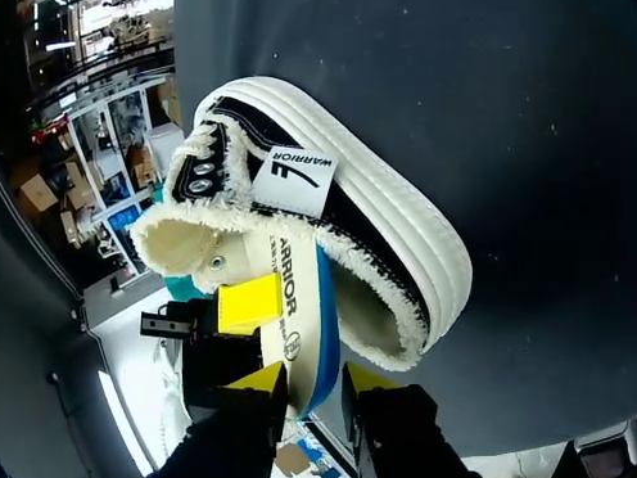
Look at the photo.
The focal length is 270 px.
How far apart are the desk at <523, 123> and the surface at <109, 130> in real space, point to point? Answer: approx. 2725 mm
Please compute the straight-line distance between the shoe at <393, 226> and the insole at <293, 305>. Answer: approx. 50 mm
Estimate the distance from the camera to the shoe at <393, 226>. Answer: approx. 100 mm
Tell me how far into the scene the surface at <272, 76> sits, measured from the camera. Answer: approx. 179 mm
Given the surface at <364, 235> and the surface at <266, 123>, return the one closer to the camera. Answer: the surface at <364, 235>
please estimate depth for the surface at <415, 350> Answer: approx. 97 mm
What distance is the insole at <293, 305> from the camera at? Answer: approx. 107 mm
